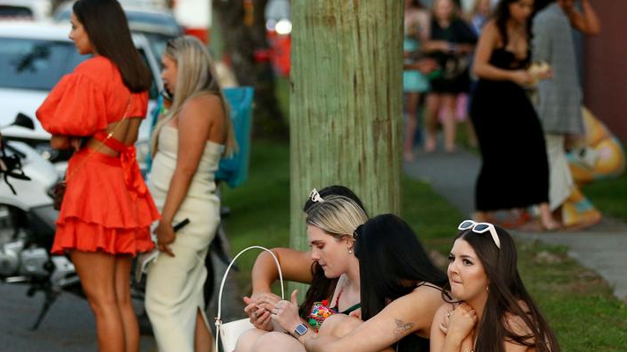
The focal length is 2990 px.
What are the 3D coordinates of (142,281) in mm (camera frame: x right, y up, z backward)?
(-924, -569, -16135)

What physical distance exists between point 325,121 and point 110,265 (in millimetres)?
1294

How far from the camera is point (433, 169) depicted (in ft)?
110

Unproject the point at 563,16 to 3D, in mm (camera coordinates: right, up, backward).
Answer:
(1865, 1192, -22250)

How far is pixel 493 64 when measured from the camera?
21503 millimetres

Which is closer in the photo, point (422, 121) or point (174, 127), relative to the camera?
point (174, 127)

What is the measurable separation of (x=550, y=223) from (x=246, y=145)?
6326 millimetres

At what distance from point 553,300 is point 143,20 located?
23754 millimetres

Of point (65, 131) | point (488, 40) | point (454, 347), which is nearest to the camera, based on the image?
point (454, 347)

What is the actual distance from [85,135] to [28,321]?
589cm

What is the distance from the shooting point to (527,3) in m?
21.1

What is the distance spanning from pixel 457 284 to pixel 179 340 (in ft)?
14.3

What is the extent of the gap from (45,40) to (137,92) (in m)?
13.5

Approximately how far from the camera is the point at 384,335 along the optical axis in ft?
35.4

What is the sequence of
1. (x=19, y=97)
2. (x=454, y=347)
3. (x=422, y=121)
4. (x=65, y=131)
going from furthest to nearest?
(x=422, y=121) → (x=19, y=97) → (x=65, y=131) → (x=454, y=347)

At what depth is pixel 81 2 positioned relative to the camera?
44.7 ft

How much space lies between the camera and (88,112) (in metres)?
13.5

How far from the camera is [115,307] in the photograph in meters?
14.2

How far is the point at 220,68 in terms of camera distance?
44543 millimetres

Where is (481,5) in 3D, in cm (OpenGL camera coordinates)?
(229, 234, -4092)

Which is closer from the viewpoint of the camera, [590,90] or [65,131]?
[65,131]

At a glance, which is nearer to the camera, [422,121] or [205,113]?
[205,113]

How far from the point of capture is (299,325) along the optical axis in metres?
11.5
